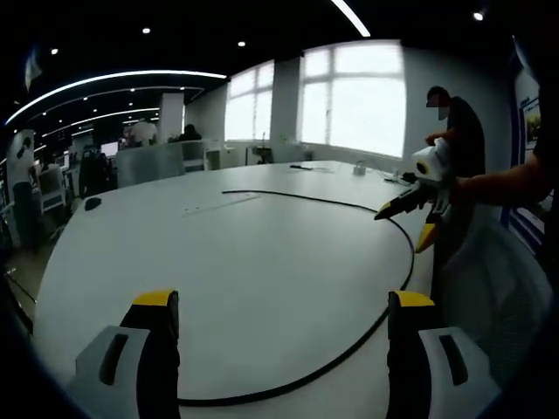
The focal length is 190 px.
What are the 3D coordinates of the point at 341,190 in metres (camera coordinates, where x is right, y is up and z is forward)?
(0.266, 0.093, 0.802)

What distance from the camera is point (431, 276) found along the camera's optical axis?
26.1 cm

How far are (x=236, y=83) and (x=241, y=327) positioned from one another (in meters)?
4.959

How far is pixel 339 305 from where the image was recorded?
0.224m

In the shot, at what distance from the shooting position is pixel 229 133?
167.59 inches

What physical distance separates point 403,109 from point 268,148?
91.92 inches

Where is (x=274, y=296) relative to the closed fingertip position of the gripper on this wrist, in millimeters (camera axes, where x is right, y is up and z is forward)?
(-15, -61, 125)

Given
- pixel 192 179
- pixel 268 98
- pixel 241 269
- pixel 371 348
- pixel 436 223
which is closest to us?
pixel 371 348

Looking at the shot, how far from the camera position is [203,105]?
15.946 ft

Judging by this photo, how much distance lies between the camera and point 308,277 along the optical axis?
0.283 m

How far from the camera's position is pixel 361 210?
0.574 metres

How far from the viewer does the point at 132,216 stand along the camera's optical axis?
434 mm

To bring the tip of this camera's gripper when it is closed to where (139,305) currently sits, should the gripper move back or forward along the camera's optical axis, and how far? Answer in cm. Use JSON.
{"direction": "back", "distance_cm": 5.1}

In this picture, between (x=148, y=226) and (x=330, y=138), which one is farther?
(x=330, y=138)

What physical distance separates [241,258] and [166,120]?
608.8 cm

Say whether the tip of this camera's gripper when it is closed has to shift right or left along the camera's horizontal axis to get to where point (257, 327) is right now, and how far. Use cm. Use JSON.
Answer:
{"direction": "left", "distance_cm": 3.4}

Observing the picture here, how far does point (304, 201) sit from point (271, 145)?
291.7 cm

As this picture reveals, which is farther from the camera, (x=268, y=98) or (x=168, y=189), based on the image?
(x=268, y=98)

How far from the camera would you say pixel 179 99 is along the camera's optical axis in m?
4.429

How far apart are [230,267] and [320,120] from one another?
9.490ft

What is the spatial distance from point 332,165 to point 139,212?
1575 mm

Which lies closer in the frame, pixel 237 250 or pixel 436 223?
pixel 436 223

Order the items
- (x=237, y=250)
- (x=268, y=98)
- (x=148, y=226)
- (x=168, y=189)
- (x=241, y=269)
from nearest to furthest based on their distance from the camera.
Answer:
1. (x=241, y=269)
2. (x=237, y=250)
3. (x=148, y=226)
4. (x=168, y=189)
5. (x=268, y=98)

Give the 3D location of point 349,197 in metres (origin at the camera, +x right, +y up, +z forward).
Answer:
(0.268, 0.055, 0.708)

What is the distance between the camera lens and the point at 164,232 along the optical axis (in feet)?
1.223

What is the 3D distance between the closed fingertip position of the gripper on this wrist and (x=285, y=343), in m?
0.106

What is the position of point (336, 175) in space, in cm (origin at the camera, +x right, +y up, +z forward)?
(35.1, 23.2, 115.9)
